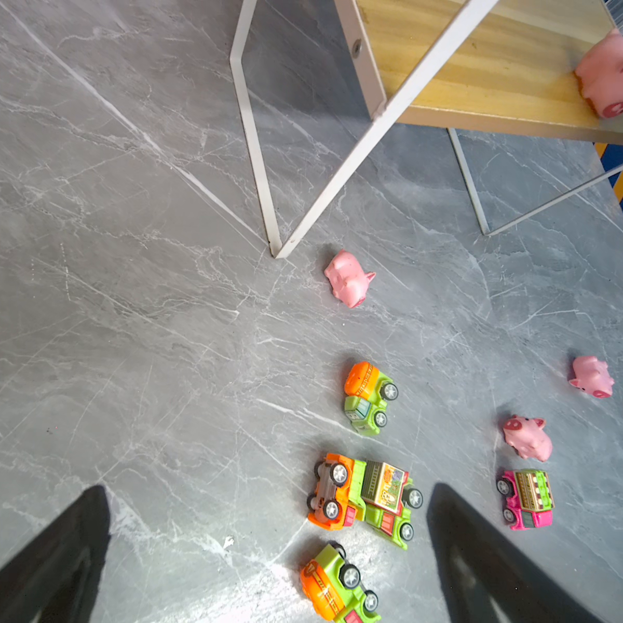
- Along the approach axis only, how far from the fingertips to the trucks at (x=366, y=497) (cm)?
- 11 centimeters
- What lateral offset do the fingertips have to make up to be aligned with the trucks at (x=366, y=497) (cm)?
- 7 centimeters right
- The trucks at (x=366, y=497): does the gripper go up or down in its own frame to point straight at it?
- down
